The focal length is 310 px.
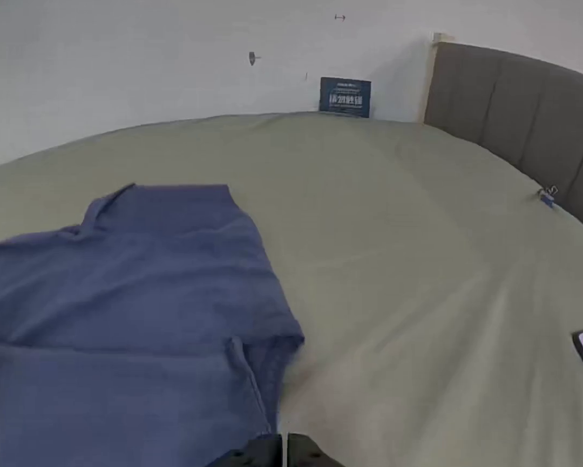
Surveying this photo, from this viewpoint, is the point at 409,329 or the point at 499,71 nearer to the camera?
the point at 409,329

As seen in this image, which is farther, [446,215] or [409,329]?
[446,215]

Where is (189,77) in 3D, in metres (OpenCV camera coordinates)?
(-0.311, -0.509, 0.876)

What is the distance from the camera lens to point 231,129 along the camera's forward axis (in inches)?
28.25

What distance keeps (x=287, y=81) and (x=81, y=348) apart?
96.2 cm

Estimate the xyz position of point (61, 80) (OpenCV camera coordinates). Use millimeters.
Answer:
(-733, -554, 762)

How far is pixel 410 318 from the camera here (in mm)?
244

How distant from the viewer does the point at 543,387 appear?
0.183 meters

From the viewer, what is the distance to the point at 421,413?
0.173m

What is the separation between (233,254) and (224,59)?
82.9 cm

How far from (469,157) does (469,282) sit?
0.446 meters

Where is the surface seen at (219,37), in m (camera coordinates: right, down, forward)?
(-0.209, -0.621, 0.830)

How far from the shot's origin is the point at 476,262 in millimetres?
312

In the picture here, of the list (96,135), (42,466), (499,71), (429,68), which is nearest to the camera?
(42,466)

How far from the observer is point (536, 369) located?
19.7 cm

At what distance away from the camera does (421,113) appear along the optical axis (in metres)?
1.026

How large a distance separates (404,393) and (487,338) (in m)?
0.106

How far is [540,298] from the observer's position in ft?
0.881

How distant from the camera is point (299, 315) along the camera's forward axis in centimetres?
24.3

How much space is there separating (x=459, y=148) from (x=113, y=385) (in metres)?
0.780

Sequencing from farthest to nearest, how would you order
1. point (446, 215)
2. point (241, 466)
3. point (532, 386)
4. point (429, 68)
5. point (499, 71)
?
point (429, 68)
point (499, 71)
point (446, 215)
point (532, 386)
point (241, 466)

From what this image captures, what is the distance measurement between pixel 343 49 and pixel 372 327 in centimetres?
96.9

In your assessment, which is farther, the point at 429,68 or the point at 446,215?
the point at 429,68
